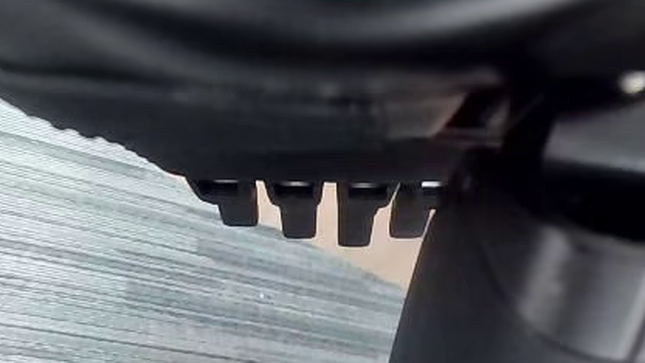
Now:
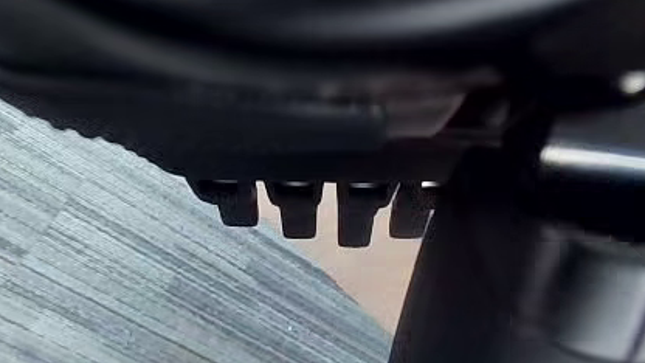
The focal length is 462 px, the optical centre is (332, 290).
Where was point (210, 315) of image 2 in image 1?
[178, 308]
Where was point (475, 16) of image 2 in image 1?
on the gripper
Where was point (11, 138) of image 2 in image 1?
out of view
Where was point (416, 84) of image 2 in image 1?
on the gripper
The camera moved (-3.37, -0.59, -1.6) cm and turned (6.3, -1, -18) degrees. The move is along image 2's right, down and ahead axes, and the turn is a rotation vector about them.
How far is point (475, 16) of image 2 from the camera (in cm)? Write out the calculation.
Same point in image 1: it moves with the camera, so can't triangulate
Estimated depth ≈ 4.0 cm
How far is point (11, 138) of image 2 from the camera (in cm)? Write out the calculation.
Same point in image 1: out of view, so can't triangulate
Estimated depth ≈ 56.3 cm
